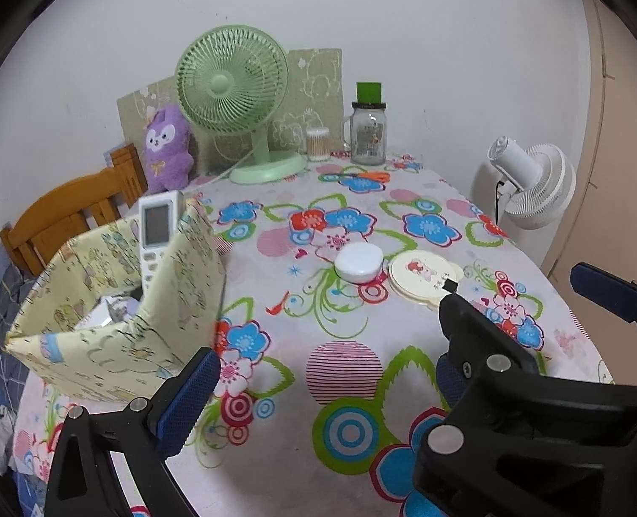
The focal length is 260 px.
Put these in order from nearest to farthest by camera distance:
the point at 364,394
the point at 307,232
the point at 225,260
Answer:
1. the point at 364,394
2. the point at 225,260
3. the point at 307,232

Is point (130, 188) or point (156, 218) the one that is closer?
point (156, 218)

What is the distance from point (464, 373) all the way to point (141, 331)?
0.140 m

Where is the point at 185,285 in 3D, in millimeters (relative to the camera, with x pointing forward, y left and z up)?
(164, 92, -17)

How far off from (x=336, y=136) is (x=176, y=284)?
594 millimetres

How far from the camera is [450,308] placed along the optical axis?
0.295 feet

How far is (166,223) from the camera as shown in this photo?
0.200m

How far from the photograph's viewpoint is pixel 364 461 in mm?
126

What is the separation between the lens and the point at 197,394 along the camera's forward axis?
0.081m

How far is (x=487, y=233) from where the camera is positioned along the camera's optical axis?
315 mm

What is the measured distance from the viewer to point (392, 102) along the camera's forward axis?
573mm

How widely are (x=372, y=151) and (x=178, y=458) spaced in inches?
22.69

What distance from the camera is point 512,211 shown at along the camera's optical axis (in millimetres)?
587

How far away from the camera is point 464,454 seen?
1.29 inches

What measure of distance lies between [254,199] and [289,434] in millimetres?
374

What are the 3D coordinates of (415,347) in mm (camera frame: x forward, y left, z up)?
(192, -79, -71)

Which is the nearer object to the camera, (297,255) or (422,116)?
(297,255)

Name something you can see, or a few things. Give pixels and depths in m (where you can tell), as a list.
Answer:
- wooden chair [70, 217]
- white rounded case [360, 263]: 0.254 m
- cotton-swab tub [317, 144]: 0.559 m
- purple plush [166, 149]: 0.486 m
- white remote control [156, 233]: 0.200 m
- cream bear-eared disc [420, 276]: 0.244 m
